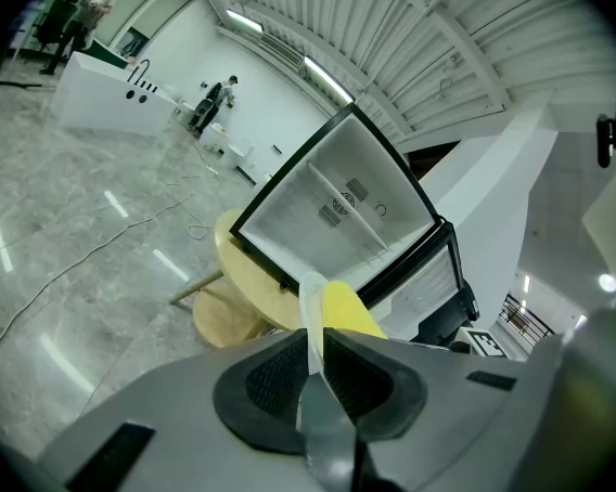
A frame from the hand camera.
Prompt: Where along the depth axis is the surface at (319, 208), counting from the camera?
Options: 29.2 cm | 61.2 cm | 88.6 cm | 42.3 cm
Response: 61.2 cm

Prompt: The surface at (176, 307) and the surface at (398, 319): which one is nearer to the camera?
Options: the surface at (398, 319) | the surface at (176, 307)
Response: the surface at (398, 319)

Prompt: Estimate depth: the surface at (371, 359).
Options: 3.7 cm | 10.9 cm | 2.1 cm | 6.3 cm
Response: 6.3 cm

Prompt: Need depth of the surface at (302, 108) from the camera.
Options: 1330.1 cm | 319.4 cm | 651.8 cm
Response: 319.4 cm

